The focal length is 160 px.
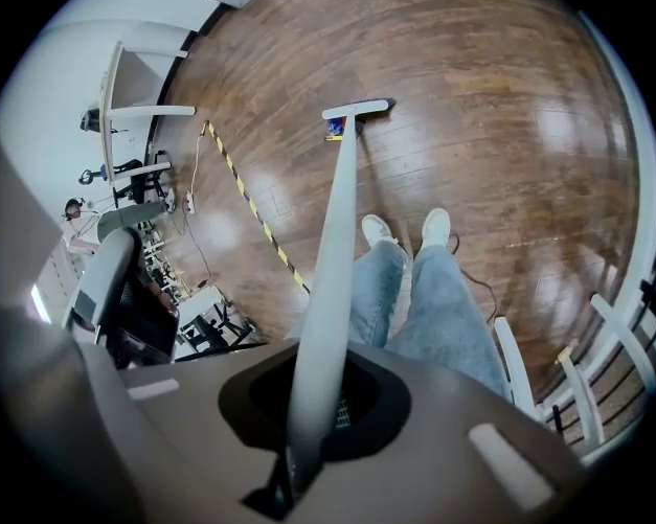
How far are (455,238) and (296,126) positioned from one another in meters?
0.828

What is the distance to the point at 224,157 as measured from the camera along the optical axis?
808mm

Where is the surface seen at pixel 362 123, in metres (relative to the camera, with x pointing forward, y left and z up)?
(0.475, -0.136, 0.522)

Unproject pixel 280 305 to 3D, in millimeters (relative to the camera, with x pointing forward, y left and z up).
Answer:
(1226, 381, -360)

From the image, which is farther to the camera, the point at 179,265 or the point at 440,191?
the point at 179,265

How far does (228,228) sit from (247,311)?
3.161 feet

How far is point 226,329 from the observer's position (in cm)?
206.1

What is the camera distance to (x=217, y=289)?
5.774 ft

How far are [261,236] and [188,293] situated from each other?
3.695 metres

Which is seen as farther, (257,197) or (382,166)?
(257,197)

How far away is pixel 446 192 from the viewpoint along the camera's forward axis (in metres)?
0.470

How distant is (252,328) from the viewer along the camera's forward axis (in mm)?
1696

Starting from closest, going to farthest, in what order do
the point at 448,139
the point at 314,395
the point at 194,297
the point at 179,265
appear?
the point at 314,395, the point at 448,139, the point at 194,297, the point at 179,265

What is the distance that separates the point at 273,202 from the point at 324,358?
87.6 centimetres

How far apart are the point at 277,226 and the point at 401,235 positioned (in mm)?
654

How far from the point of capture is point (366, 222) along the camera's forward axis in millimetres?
621

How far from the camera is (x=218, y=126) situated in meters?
0.712

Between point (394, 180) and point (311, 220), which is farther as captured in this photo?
point (311, 220)

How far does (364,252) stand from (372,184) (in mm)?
301

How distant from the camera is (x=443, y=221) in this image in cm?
48.7

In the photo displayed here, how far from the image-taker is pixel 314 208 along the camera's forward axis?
0.726 m

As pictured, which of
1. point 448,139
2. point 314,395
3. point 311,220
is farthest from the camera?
point 311,220

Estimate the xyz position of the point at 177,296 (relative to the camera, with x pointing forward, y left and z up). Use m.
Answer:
(3.281, 4.155, -0.989)
